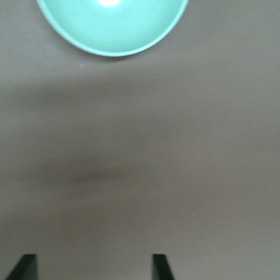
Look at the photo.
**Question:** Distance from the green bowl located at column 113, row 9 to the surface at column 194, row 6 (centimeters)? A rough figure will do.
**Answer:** 9 centimeters

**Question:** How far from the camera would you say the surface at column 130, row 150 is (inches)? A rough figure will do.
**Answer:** 14 inches

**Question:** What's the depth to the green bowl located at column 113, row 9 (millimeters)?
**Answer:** 296 millimeters

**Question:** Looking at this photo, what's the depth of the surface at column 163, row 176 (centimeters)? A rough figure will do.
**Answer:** 37 centimeters

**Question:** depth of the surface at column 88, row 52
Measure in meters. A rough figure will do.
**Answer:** 0.31 meters

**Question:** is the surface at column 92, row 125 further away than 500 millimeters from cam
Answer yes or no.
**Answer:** no

